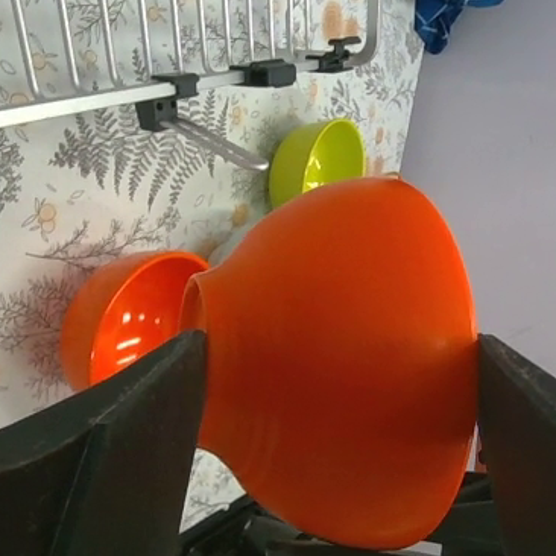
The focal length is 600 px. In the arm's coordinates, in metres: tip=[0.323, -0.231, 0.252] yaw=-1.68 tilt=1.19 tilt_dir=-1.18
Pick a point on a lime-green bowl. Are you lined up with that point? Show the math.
Lime-green bowl: pixel (328, 160)
Where the gripper would land if lowered straight down: left of the image
Error right in the image ≈ 0.382 m
Error up in the image ≈ -0.053 m
Image right, in the arm's axes = (cos(yaw), sin(yaw)) = (cos(-1.68), sin(-1.68)) = (-0.109, -0.994)
Image up, in the arm's axes = (-sin(yaw), cos(yaw)) = (0.994, -0.109)
Move = error right * image right + error up * image up = 0.382 * (-0.109, -0.994) + (-0.053) * (0.994, -0.109) = (-0.094, -0.374) m
New position = tip + move = (0.323, -0.231) + (-0.094, -0.374) = (0.229, -0.605) m
Distance to move = sqrt((-0.094)^2 + (-0.374)^2) = 0.386 m
Lined up (within 0.02 m)? 0.386 >= 0.02, so no
